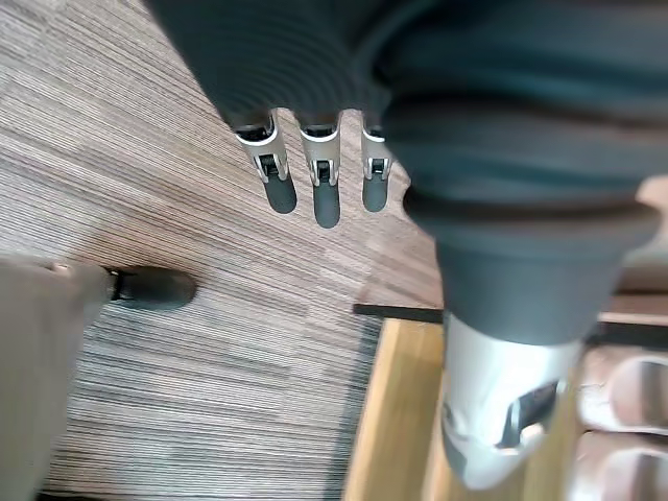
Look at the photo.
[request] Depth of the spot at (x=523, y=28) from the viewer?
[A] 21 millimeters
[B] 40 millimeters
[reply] B
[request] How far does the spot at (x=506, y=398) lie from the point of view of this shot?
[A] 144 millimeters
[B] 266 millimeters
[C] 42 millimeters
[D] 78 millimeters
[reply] D
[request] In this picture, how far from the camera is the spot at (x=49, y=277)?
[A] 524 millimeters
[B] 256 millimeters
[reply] B
